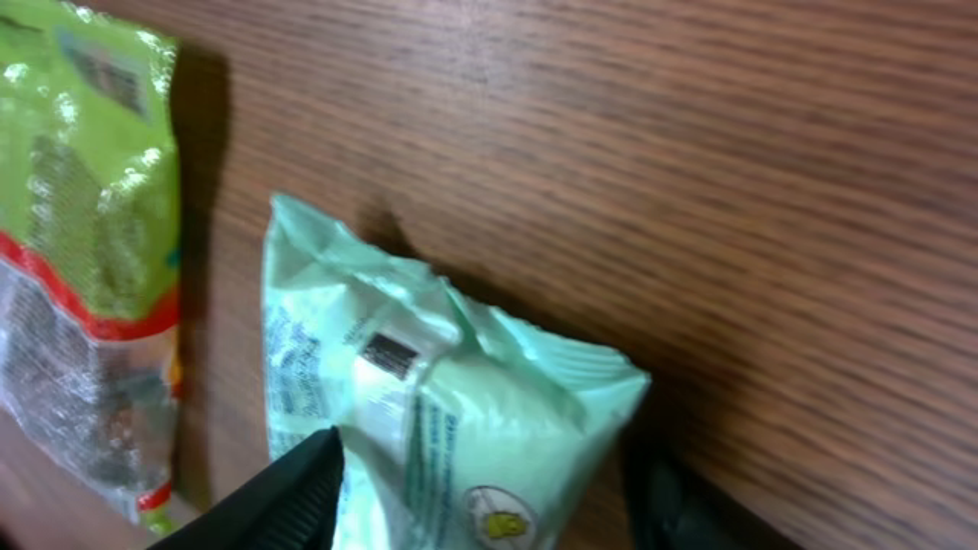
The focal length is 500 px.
wrist-cam end effector alignment to the teal packet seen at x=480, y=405: Left: 0 cm and up: 2 cm
